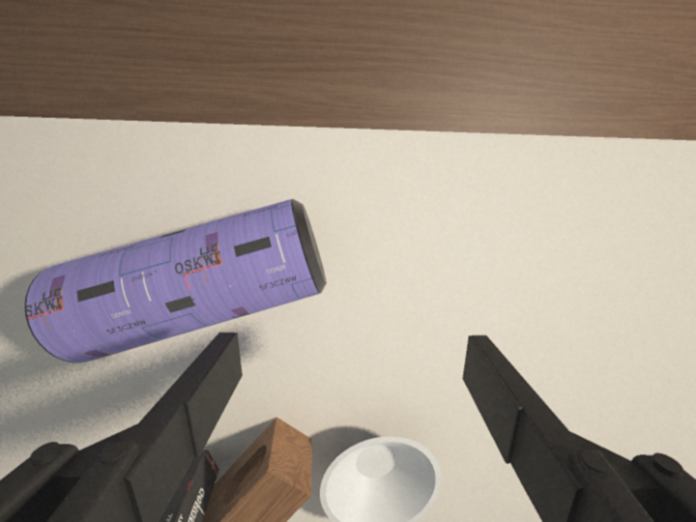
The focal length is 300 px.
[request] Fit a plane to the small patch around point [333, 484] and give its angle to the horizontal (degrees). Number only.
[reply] 42
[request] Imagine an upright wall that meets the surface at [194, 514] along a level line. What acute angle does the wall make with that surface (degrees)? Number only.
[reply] 0
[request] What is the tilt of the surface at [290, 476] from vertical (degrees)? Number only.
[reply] 0
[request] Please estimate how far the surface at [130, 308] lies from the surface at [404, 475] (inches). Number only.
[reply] 8.8
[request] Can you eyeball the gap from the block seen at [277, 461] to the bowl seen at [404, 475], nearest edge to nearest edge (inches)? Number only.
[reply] 0.4
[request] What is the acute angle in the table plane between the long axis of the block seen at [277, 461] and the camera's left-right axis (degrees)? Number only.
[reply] 48
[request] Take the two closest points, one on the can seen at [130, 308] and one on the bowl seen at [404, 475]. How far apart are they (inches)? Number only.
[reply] 4.4
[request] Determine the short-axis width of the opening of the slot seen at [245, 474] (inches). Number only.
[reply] 0.9
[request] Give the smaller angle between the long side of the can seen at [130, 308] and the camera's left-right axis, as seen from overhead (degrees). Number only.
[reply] 15
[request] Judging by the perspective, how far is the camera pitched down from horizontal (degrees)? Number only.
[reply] 75
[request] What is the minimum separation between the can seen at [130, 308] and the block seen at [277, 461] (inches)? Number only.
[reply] 3.6
